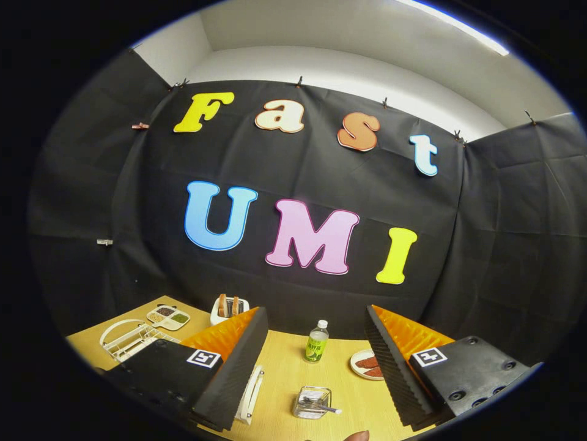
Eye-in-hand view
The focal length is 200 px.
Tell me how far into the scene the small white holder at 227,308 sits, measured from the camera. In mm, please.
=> The camera is 586 mm from the small white holder at 227,308.
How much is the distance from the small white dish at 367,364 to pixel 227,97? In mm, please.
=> 1558 mm
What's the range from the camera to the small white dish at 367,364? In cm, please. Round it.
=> Depth: 48 cm.
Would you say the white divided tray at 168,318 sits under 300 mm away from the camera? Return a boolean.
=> false
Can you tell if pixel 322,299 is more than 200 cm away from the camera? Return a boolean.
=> false
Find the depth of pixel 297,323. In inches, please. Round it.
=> It's about 31 in away.
